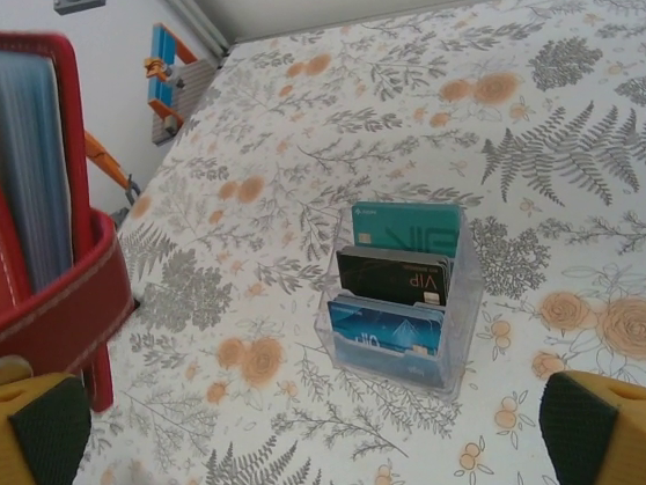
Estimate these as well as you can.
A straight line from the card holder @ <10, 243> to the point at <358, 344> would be 26.6 centimeters long.
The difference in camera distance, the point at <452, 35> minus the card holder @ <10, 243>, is 40.7 centimeters.
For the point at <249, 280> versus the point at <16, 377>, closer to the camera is the point at <16, 377>.
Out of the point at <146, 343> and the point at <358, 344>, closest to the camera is the point at <358, 344>.
